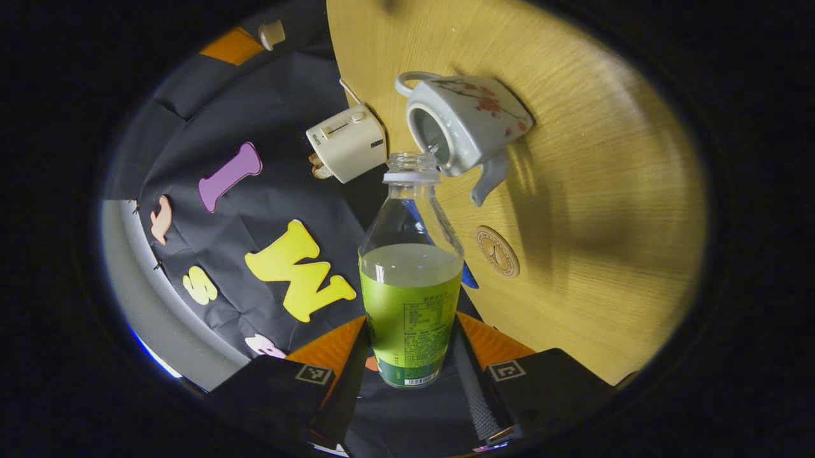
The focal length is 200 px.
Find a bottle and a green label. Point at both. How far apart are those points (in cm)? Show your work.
Bottle: at (411, 252), depth: about 9.4 cm
Green label: at (411, 312), depth: about 9.2 cm
Difference across the image: about 3.5 cm
Depth difference = 9.4 - 9.2 = 0.2 cm
Total distance = sqrt(difference across the image^2 + depth difference^2) = sqrt(3.5^2 + 0.2^2) = 3.5 cm
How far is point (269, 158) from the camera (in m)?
0.50
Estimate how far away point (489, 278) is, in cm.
45.2
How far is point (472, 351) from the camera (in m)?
0.08
